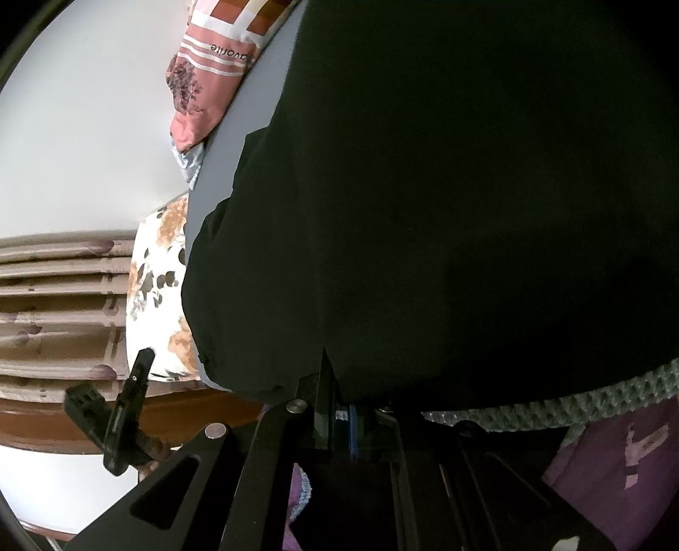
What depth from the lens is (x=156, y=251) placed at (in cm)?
70.5

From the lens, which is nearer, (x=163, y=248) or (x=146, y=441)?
(x=146, y=441)

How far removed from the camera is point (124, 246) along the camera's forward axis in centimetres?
85.6

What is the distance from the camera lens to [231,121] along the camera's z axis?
1.133 ft

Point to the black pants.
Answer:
(446, 191)

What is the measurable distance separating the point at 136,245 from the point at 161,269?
0.774ft

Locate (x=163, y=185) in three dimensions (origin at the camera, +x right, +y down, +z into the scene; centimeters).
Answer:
(-62.0, -36.3, 72.0)

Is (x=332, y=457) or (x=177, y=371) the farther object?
(x=177, y=371)

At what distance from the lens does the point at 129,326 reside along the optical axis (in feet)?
2.198

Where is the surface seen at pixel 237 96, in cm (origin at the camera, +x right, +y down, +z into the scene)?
(-17.5, -33.0, 33.7)

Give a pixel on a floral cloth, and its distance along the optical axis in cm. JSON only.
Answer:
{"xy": [157, 293], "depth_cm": 66.5}

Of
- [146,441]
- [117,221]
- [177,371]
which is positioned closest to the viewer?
[146,441]

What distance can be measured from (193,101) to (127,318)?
734 millimetres

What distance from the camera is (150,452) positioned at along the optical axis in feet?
0.751

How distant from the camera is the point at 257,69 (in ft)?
0.902

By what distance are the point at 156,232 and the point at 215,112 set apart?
21.74 inches

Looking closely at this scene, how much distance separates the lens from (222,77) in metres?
0.291

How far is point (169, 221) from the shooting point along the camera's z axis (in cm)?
72.2

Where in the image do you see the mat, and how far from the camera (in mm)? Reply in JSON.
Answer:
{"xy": [238, 144], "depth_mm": 304}

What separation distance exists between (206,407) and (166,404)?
0.202 metres
